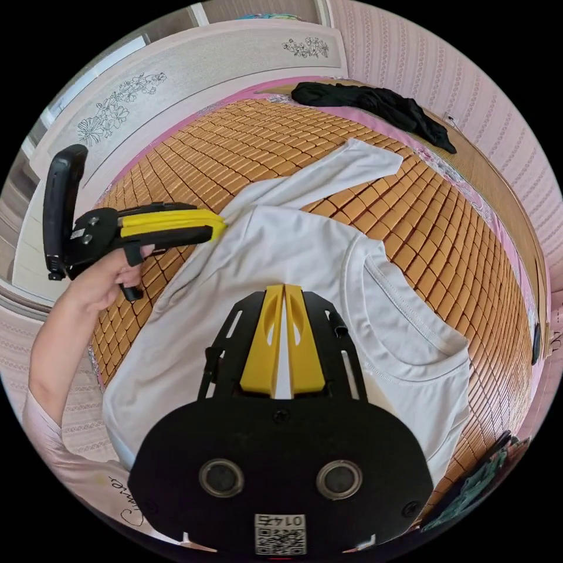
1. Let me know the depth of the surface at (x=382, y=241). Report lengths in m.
about 0.17m
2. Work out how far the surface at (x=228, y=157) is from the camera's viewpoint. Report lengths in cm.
about 27cm
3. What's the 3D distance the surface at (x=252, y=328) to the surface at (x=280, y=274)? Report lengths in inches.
about 4in
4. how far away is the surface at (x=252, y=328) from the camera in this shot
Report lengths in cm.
about 8cm
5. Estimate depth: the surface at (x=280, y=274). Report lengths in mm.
about 183mm
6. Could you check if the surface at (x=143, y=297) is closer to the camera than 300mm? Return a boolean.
true
